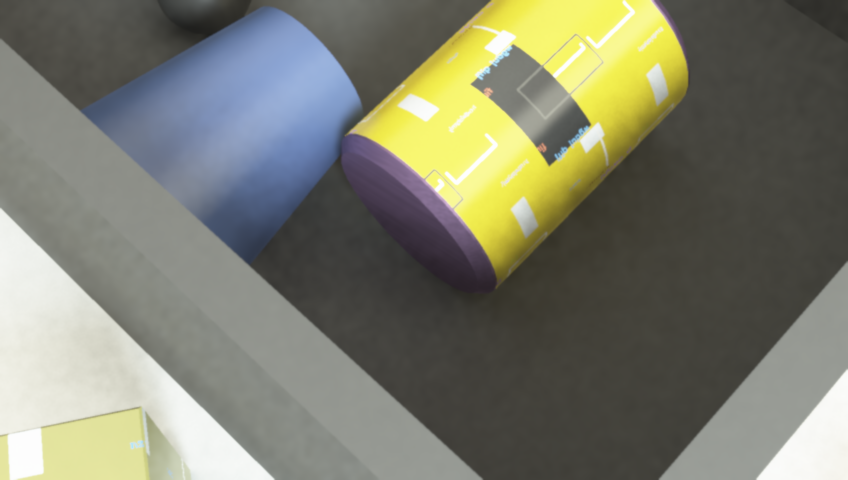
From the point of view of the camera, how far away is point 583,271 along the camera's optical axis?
0.43 metres

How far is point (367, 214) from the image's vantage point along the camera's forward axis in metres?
0.44

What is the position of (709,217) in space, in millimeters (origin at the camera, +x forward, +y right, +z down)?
(435, 109, -9)

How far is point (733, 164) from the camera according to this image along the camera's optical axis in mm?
445

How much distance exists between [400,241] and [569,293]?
0.07m

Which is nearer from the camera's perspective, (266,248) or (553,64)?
(553,64)

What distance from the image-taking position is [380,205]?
40.5cm

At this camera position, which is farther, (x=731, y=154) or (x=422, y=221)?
(x=731, y=154)

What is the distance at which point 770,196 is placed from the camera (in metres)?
0.44

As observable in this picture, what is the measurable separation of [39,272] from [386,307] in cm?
13.3

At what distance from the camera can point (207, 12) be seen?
17.69 inches

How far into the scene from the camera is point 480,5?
0.48 metres

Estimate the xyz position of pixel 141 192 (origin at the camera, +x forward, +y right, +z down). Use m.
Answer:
(0.253, -0.063, -0.011)

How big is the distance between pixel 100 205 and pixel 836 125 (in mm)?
311

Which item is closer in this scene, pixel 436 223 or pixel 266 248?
pixel 436 223

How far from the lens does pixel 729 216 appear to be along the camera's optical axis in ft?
1.43

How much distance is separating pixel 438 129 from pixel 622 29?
7.2 cm
